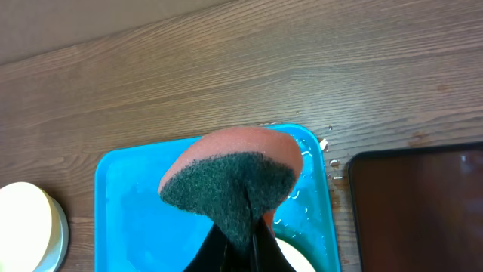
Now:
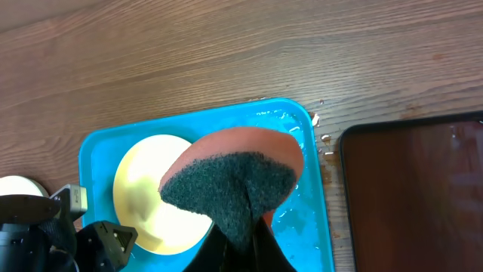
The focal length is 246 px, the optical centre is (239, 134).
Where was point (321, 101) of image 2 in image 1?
[330, 127]
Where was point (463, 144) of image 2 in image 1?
[471, 173]
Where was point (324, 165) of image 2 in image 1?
[333, 190]
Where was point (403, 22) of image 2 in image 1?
[407, 54]
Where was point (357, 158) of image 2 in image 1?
[365, 183]
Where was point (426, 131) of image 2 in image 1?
[433, 159]
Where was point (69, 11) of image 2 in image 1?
[94, 39]
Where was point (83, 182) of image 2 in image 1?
[97, 199]
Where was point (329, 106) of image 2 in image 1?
[337, 132]
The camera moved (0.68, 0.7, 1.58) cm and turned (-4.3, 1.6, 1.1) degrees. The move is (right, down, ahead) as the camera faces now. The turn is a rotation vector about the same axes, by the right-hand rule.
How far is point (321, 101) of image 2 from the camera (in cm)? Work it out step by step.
Match in image 1: (330, 127)
Lens distortion: small
Corrected for the turn = (330, 127) rotated by (4.3, -1.6, -1.1) degrees = (322, 107)
Shift in y = 107 - 101 = 6 px, too small to triangulate
Estimated depth: about 35.2 cm
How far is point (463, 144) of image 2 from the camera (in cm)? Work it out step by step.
Match in image 1: (471, 173)
Lens distortion: small
Corrected for the turn = (471, 173) rotated by (4.3, -1.6, -1.1) degrees = (457, 149)
Shift in x = 457 - 463 = -6 px, too small to triangulate
Estimated depth: about 30.1 cm
